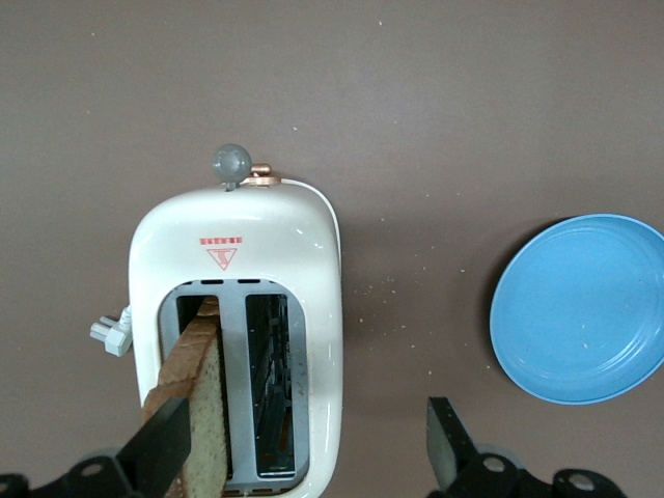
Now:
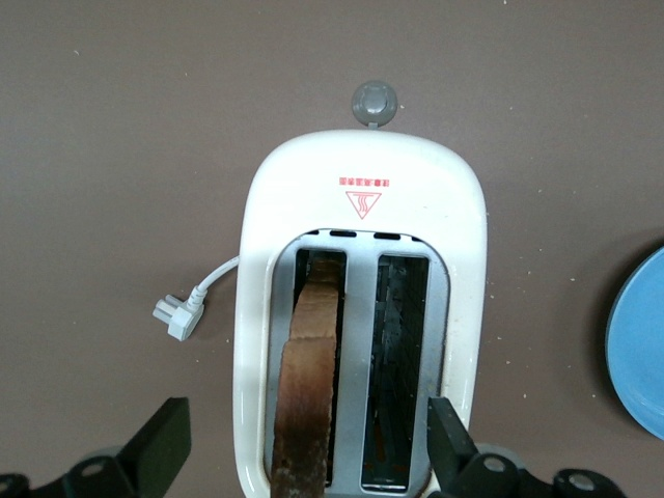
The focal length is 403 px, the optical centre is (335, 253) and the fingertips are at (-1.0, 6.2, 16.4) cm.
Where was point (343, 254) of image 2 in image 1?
[216, 298]
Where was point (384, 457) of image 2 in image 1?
[284, 446]
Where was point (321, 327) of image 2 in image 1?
[184, 371]
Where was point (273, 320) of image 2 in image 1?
[164, 356]
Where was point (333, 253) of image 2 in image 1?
[208, 296]
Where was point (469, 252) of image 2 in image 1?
[317, 287]
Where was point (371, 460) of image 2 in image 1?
[273, 450]
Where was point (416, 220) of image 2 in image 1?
[269, 267]
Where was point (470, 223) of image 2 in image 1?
[315, 264]
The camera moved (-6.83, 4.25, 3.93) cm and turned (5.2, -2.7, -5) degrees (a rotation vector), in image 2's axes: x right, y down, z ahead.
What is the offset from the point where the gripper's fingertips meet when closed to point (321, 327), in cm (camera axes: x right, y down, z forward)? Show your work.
Match in image 1: (184, 371)
Lens distortion: small
Without the rotation = (184, 371) rotated by (-5.2, 2.7, 5) degrees = (190, 396)
Shift in x = 190 - 321 = -131 px
Pixels from centre = 190 - 335 = -145 px
Depth = (focal length · move right - pixels from centre · move ahead) / shift = (403 · (-6.83) - (-145) · 3.93) / (-131) = (-2752.49 - (-569.85)) / (-131) = -2182.64 / (-131) = 16.7 cm
Right of the camera = (x - centre x) · depth / focal length = (321 - 335) · 16.7 / 403 = -0.6 cm
Down from the camera = (y - centre y) · depth / focal length = (327 - 253) · 16.7 / 403 = 3.1 cm
Offset = (right, down, depth) - fingertips = (-0.6, 3.1, 16.7) - (-1.0, 6.2, 16.4) = (0.4, -3.1, 0.3) cm
Between the fingers? no
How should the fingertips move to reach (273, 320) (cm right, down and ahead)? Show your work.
Match in image 1: (164, 356)
Lens distortion: small
Without the rotation = (164, 356) rotated by (-5.2, 2.7, 5) degrees = (172, 379)
Shift in x = 172 - 273 = -101 px
Pixels from centre = 172 - 335 = -163 px
Depth = (focal length · move right - pixels from centre · move ahead) / shift = (403 · (-6.83) - (-163) · 3.93) / (-101) = (-2752.49 - (-640.59)) / (-101) = -2111.9 / (-101) = 20.9 cm
Right of the camera = (x - centre x) · depth / focal length = (273 - 335) · 20.9 / 403 = -3.2 cm
Down from the camera = (y - centre y) · depth / focal length = (320 - 253) · 20.9 / 403 = 3.5 cm
Offset = (right, down, depth) - fingertips = (-3.2, 3.5, 20.9) - (-1.0, 6.2, 16.4) = (-2.2, -2.7, 4.5) cm
Between the fingers? no
